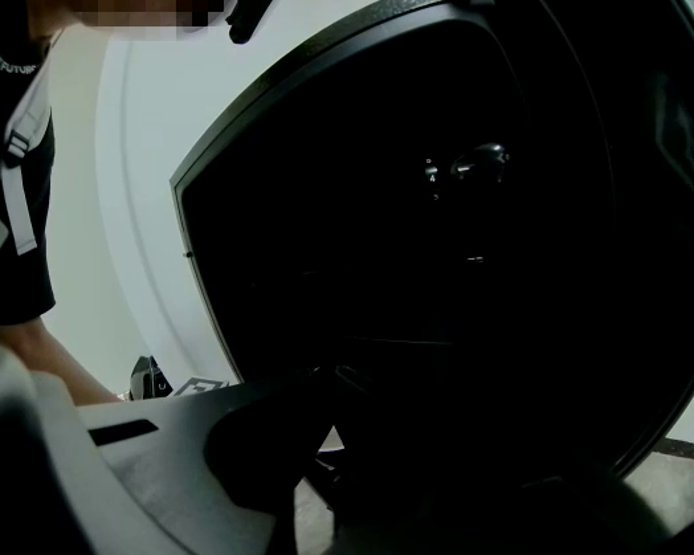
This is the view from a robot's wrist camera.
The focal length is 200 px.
- what is distance of the spot at pixel (212, 355) to the camera
Answer in centimetres.
= 56.9
- How far from the spot at pixel (215, 371) is the spot at pixel (160, 356) (centimetres)?
= 19.0
- Checking: how far is the spot at pixel (171, 201) from my camera right now (centimetres)?
= 46.0
- Compute the norm of the vector from the spot at pixel (212, 355) to the spot at pixel (502, 167). Answer in centimetres.
= 79.5
- Estimate the distance between the camera and the spot at pixel (160, 356). Answer in centimetres.
= 47.1
- Could you check which is nearer to the camera, the spot at pixel (502, 167) or the spot at pixel (200, 123)?
= spot at pixel (502, 167)
- Does the spot at pixel (219, 101) fall at a range of less than 20 cm from the camera?
= No.
